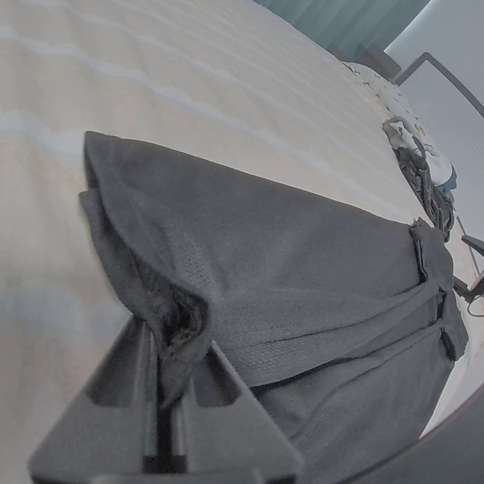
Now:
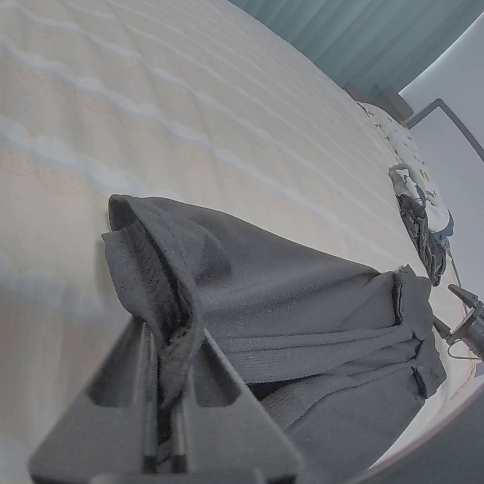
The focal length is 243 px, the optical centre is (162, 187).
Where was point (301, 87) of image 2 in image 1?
[277, 42]
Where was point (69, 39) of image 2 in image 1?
out of view
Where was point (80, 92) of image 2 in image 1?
out of view
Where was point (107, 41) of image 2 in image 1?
out of view
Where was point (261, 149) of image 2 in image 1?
[222, 89]
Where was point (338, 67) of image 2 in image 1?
[318, 30]
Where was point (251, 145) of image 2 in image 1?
[209, 85]
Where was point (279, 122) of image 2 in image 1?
[247, 66]
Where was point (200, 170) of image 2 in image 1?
[132, 107]
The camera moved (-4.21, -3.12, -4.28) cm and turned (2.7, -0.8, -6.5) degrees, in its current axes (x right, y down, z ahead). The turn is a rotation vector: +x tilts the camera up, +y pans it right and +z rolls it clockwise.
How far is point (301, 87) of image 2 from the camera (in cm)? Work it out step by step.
Match in image 1: (277, 42)
Lens distortion: too large to triangulate
Estimated depth ≈ 53.4 cm
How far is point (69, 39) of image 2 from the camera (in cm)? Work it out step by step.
Match in image 1: out of view, so can't triangulate
Estimated depth ≈ 21.2 cm
